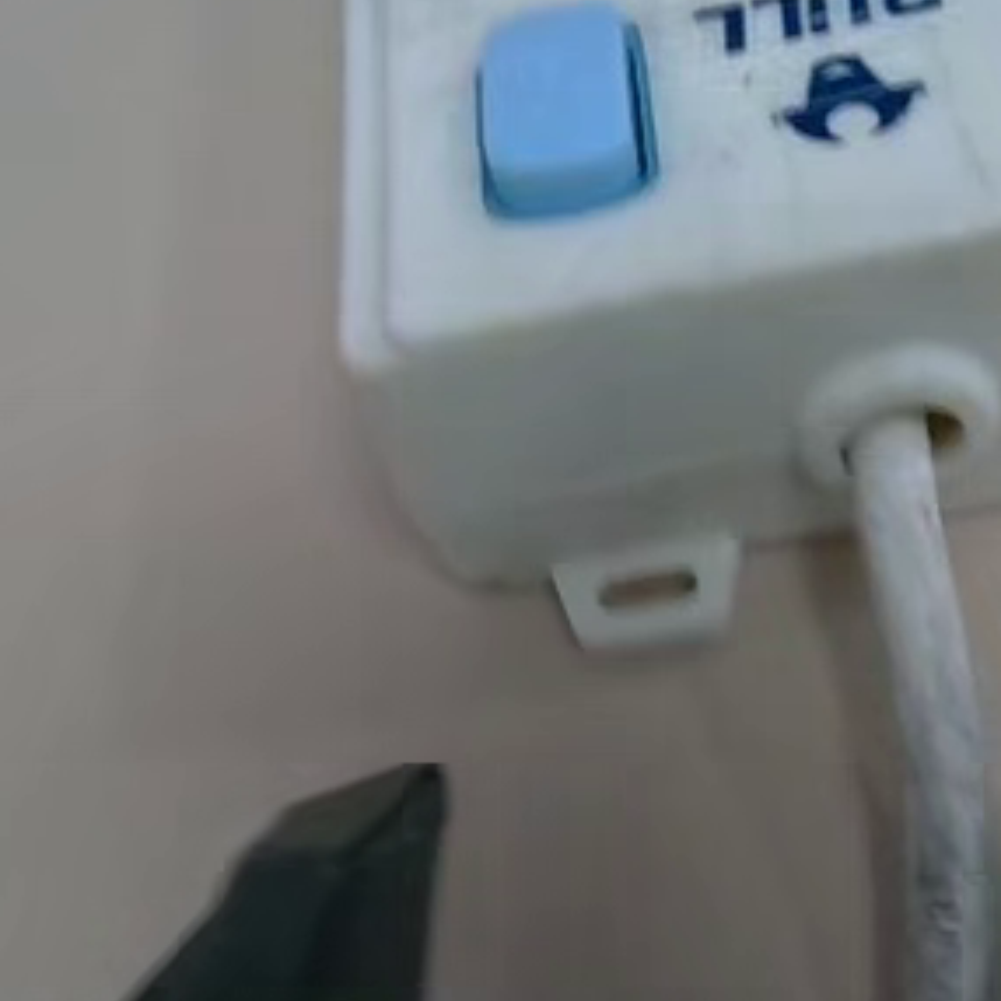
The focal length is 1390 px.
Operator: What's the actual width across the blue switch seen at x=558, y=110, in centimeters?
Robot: 1.2 centimeters
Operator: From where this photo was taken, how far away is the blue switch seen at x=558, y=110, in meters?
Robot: 0.103 meters
